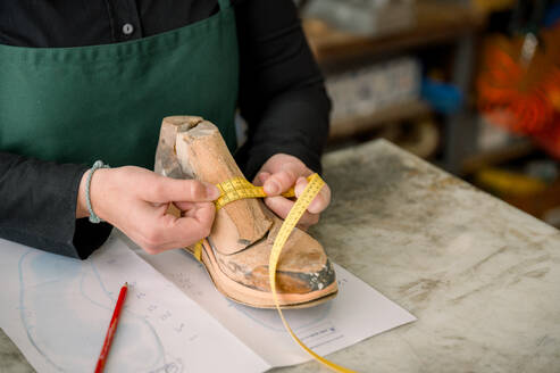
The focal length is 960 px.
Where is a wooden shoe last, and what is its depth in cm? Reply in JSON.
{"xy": [242, 225], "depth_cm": 102.7}
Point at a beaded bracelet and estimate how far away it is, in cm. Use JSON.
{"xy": [88, 190], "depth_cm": 103.1}
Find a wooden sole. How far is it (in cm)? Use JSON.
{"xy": [259, 295], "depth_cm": 99.4}
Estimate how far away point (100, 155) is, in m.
1.179
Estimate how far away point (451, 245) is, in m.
1.136
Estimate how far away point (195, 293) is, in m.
1.042
